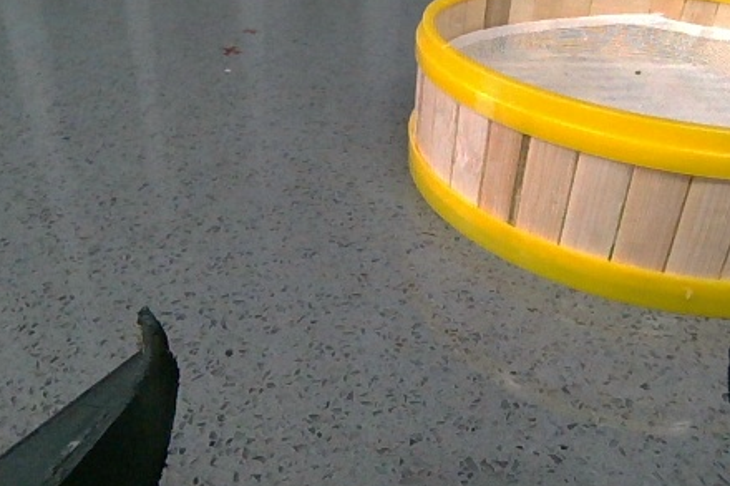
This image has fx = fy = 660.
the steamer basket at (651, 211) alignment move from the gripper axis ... Right: 75 mm, then down: 32 mm.
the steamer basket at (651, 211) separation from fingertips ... 134 mm.
